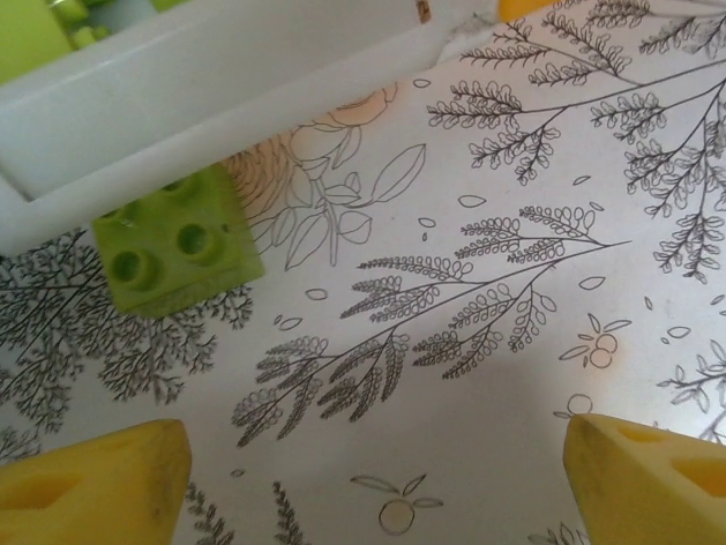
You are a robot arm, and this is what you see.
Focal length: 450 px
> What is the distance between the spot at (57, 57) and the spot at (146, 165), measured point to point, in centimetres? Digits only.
3.2
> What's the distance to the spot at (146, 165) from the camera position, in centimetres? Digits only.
9.4
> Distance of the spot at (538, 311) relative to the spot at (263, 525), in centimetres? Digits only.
8.7
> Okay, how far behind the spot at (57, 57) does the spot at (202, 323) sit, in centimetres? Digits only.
2.3
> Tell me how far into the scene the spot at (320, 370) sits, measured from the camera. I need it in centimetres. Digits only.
11.5
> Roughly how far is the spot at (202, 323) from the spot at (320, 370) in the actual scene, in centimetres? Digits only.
3.4
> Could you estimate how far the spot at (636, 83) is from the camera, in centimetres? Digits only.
12.1
